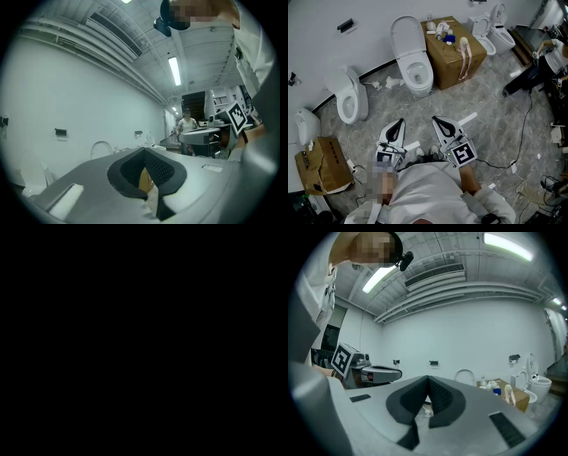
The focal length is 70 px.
Compute the depth of the spot at pixel 167,76 in camera coordinates. Give it in meters. Number only. -> 2.04
Estimate the distance between the camera and the spot at pixel 177,117. Give it in meters. Number only. -> 5.15
In this picture, how far from the camera is the spot at pixel 135,92, in meters? Number only. -> 2.19
How far away does the raised lid @ 101,148 sit from the point where this was shot, in meters? Number only. -> 0.83
Work out which of the spot at pixel 177,56 and the spot at pixel 91,112 is closer to the camera. -> spot at pixel 91,112
Verify: the spot at pixel 148,72 has smaller depth from the camera than the spot at pixel 144,143. -> no
